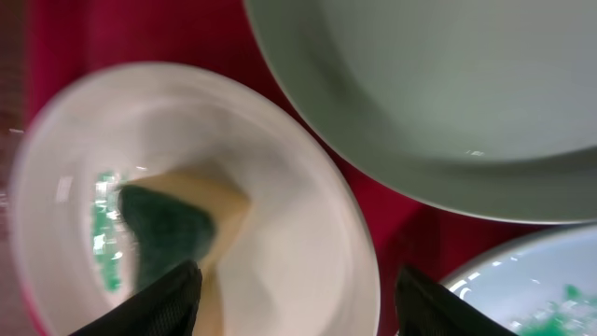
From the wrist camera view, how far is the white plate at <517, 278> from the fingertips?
96 mm.
